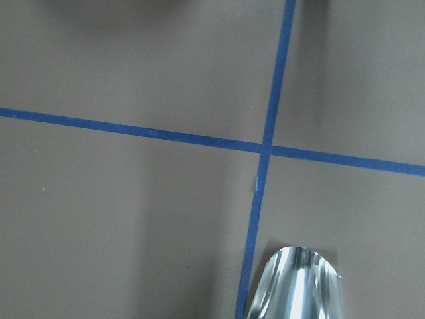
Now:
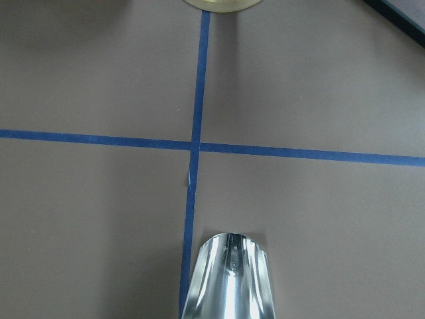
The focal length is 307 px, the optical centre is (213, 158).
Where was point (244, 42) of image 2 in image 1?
[334, 31]
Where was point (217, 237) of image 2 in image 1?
[285, 250]
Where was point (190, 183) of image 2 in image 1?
[257, 188]
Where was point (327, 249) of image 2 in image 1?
[406, 274]
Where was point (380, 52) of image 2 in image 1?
out of view
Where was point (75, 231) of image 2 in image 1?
[132, 228]
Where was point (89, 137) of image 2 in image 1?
[150, 131]
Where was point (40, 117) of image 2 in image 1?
[99, 105]
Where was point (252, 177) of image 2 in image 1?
[328, 188]
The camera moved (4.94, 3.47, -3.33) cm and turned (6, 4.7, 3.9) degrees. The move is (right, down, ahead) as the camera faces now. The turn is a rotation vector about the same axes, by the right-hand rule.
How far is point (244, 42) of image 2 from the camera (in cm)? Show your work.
Same point in image 1: (334, 31)
Lens distortion: small
With the camera's turn undone = (334, 31) rotated by (-6, -4.7, -3.9) degrees = (295, 63)
Shift in x = 295 − 244 = 51 px
Pixels from centre = 295 − 213 = 82 px
Depth = (focal length × move right − pixels from centre × move ahead) / shift = (307 × 4.94 − 82 × (-3.33)) / 51 = (1516.58 − (-273.06)) / 51 = 1789.64 / 51 = 35.1 cm
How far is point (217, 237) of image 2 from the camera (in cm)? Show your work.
Same point in image 1: (285, 250)
Lens distortion: small
With the camera's turn undone = (285, 250) rotated by (-6, -4.7, -3.9) degrees = (268, 280)
Shift in x = 268 − 217 = 51 px
Pixels from centre = 268 − 213 = 55 px
Depth = (focal length × move right − pixels from centre × move ahead) / shift = (307 × 4.94 − 55 × (-3.33)) / 51 = (1516.58 − (-183.15)) / 51 = 1699.73 / 51 = 33.3 cm
